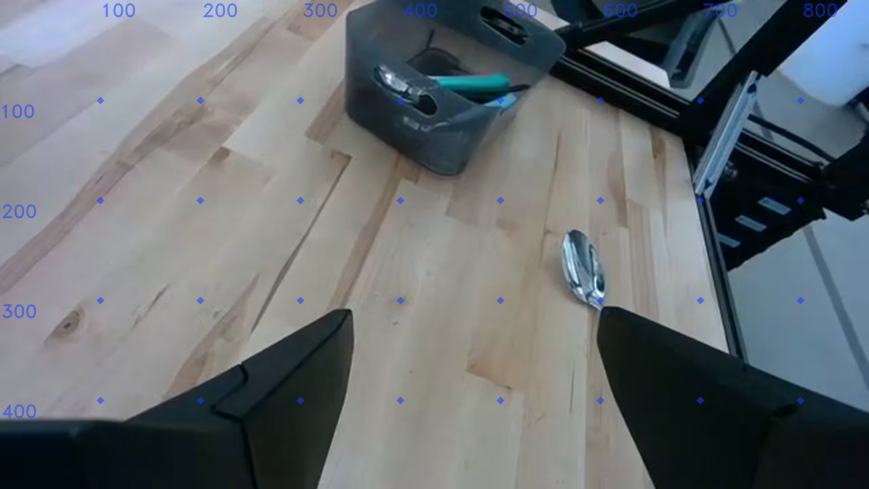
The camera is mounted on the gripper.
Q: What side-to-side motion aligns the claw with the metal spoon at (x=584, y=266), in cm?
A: right 10.9
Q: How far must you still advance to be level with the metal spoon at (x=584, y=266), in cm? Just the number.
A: 23.9
